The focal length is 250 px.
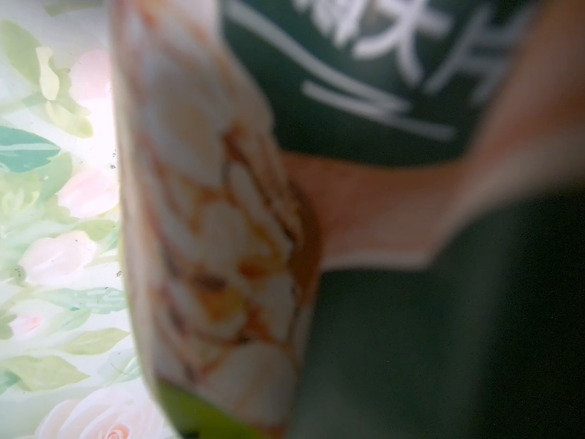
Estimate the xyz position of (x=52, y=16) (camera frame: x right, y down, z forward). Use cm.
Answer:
(-15.9, -12.5, 15.7)

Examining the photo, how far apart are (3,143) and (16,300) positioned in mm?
102

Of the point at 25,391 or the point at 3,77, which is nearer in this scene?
the point at 3,77

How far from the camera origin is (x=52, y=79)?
16.0 centimetres

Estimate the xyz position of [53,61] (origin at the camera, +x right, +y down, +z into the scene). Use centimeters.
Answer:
(-16.2, -10.0, 15.9)

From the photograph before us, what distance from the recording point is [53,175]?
167 millimetres

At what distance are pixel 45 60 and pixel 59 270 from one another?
13.8 centimetres

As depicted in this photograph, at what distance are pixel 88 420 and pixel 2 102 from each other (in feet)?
0.819

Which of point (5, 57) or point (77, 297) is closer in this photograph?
point (5, 57)

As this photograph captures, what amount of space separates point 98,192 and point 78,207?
1.8 centimetres

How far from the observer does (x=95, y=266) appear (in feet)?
0.636

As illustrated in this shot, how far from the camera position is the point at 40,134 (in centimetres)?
15.9

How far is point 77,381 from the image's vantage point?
199mm

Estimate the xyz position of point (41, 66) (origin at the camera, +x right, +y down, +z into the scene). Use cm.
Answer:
(-16.7, -9.5, 15.6)

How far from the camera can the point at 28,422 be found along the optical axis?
179 millimetres

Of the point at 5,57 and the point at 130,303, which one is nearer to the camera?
the point at 5,57

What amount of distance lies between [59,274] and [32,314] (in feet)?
0.101

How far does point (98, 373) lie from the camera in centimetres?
20.9

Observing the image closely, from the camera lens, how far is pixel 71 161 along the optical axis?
0.567ft

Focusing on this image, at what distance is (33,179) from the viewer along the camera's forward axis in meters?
0.160

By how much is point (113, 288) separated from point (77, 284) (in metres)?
0.026
